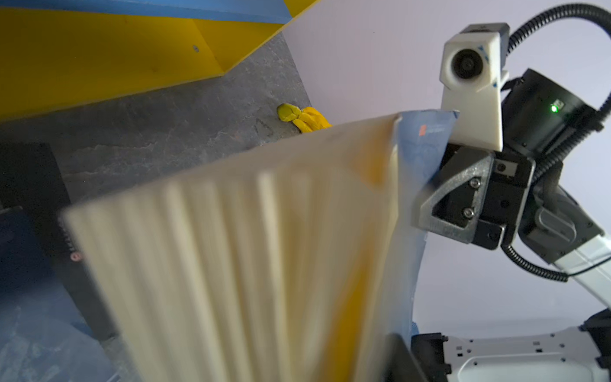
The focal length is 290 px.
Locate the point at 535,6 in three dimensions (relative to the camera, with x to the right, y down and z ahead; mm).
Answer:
(462, -348, 532)

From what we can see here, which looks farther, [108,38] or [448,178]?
[108,38]

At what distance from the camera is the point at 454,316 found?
0.761 metres

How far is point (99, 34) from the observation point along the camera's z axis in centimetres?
31.2

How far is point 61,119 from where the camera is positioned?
0.888 feet

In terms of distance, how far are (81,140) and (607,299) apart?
0.555 metres

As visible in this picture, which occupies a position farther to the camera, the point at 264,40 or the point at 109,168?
the point at 264,40

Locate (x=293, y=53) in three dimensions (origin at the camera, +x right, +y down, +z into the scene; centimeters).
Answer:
(-2.6, -32.5, 74.1)

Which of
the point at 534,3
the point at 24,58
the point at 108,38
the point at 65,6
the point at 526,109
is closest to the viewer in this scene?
the point at 65,6

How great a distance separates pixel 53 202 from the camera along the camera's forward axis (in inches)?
9.17

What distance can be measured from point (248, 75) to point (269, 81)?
61 millimetres

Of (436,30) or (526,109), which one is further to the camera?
(436,30)

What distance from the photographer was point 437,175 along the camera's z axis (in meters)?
0.179

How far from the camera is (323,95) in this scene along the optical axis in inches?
29.16

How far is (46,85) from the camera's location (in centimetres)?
26.0

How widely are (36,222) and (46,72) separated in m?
0.121

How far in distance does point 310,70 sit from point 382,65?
0.181 m

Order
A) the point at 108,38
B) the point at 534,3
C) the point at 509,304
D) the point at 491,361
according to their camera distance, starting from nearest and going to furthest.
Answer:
the point at 108,38
the point at 491,361
the point at 534,3
the point at 509,304

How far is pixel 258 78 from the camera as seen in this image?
1.803ft

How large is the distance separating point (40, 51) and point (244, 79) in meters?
0.279

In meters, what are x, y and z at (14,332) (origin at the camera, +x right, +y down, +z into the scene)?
(-0.164, 0.075, 0.187)

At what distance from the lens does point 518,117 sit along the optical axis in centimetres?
23.4

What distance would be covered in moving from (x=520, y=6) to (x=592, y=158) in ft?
1.115
